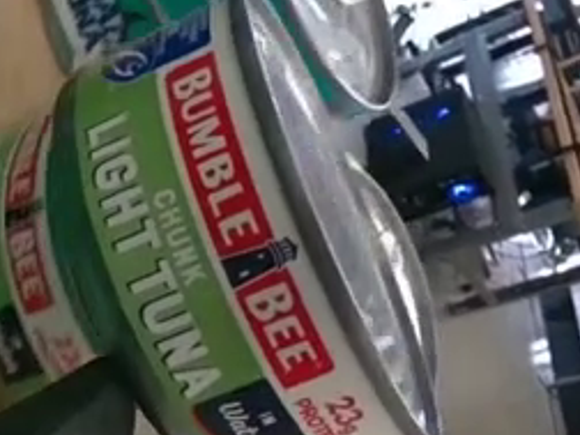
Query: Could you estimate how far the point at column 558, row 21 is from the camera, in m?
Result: 3.679
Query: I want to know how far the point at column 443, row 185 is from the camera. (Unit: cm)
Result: 312.9
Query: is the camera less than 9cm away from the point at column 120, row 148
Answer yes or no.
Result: No
